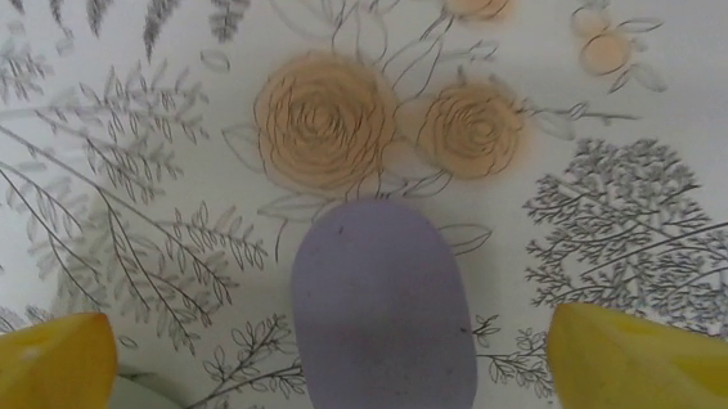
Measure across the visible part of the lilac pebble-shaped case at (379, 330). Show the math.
Actual span ≈ 4.7 cm
Edges: (297, 344), (468, 316)
Apparent span = sqrt((468 - 297)^2 + (344 - 316)^2) = 173 px
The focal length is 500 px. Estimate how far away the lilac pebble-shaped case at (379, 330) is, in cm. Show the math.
Depth = focal length * actual span / apparent span = 500 * 4.7 / 173 = 13.6 cm
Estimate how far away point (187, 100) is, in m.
0.146
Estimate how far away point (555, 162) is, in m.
0.138
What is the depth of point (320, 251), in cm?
13.8
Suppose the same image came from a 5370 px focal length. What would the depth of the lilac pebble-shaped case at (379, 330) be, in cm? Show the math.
Depth = focal length * actual span / apparent span = 5370 * 4.7 / 173 = 145.9 cm
